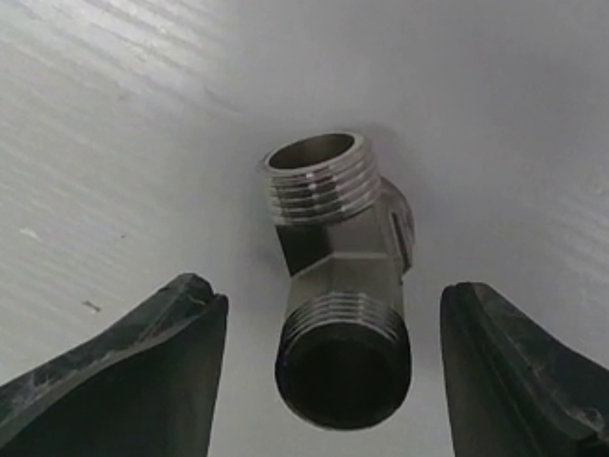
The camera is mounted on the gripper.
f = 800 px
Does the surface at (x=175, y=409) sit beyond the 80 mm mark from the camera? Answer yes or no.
Yes
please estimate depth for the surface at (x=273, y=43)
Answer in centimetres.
15.0 cm
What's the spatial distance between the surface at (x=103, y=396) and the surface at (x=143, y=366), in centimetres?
1.0 cm
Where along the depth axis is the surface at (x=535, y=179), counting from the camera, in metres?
0.158 m
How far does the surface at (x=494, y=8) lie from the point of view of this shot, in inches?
5.6 in
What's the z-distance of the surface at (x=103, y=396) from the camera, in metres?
0.088 m
